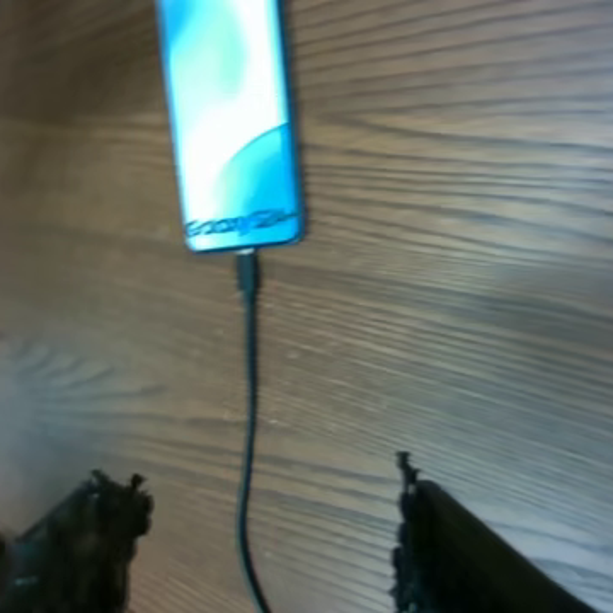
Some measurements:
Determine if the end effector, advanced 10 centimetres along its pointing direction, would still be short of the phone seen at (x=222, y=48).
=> Yes.
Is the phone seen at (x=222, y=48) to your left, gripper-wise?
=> Yes.
